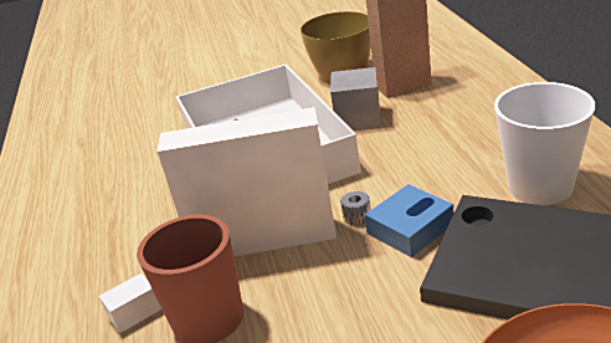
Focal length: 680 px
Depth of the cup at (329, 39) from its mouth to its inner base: 6.6 centimeters
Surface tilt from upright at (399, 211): 89 deg
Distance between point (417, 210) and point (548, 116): 16.0 centimeters
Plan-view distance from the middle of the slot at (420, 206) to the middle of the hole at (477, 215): 5.1 centimeters
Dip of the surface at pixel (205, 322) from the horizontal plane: 86 deg
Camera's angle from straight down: 58 deg
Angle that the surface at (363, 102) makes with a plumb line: 0 deg
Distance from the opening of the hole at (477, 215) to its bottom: 1.4 centimeters
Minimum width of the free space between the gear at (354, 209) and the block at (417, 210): 1.2 centimeters
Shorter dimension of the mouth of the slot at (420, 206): 1.4 centimeters
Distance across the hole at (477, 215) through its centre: 2.9 centimeters
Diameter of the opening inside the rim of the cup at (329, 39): 9.4 centimeters
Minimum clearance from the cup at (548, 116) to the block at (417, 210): 6.6 centimeters
